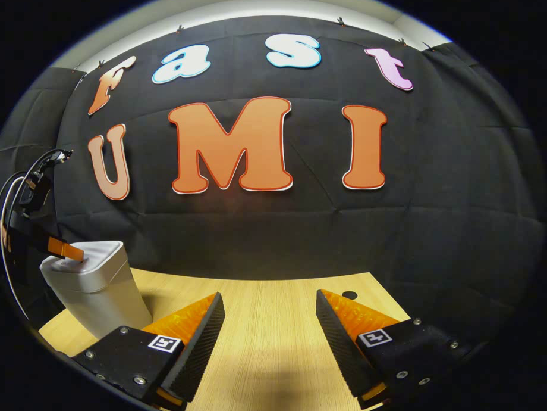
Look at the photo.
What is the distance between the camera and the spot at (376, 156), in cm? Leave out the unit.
50.2

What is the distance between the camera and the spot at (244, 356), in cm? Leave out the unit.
28.9

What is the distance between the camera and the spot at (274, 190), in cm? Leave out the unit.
52.4

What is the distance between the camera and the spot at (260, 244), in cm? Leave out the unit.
57.7

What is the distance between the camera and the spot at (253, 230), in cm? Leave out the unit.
56.2

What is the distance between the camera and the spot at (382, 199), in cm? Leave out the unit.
53.9

